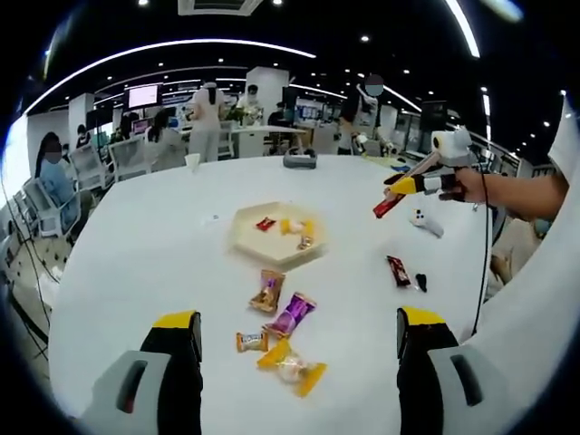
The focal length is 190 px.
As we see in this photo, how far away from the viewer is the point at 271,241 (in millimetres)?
418

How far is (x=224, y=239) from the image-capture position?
1.346 ft

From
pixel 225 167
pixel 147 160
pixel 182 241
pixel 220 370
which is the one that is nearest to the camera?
pixel 220 370

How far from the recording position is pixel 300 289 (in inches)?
12.47

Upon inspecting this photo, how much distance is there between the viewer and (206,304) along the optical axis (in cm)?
26.8

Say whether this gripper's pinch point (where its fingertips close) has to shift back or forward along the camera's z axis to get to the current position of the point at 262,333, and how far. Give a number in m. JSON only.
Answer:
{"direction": "forward", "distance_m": 0.114}

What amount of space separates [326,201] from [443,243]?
409 millimetres

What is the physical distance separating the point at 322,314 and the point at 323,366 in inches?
3.55

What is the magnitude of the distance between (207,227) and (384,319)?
436mm

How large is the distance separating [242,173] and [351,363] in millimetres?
773

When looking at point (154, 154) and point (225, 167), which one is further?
point (154, 154)

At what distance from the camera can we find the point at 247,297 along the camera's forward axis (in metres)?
0.292

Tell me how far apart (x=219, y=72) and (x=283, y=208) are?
5.916 meters

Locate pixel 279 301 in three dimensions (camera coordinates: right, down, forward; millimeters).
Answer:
(-26, 128, 292)

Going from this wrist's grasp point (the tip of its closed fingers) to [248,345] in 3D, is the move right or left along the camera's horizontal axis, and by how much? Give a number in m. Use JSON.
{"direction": "left", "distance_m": 0.062}

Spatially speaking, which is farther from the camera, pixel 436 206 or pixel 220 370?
pixel 436 206

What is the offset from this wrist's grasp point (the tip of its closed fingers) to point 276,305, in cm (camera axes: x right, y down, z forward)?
(-2.7, 8.1, 15.8)

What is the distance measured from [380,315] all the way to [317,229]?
25.1cm

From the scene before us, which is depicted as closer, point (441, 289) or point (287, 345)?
point (287, 345)

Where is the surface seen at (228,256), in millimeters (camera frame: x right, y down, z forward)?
(-134, 70, 367)

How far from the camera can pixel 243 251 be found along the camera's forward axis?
0.385m

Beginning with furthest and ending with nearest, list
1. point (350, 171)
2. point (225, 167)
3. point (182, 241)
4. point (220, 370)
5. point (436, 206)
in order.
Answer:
point (350, 171)
point (225, 167)
point (436, 206)
point (182, 241)
point (220, 370)

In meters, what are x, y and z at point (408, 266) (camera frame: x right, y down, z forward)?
(0.255, 0.101, 0.374)

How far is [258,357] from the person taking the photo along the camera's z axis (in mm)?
207

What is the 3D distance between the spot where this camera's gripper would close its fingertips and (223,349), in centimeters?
17.9

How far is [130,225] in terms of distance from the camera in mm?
412

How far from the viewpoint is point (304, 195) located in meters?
0.642
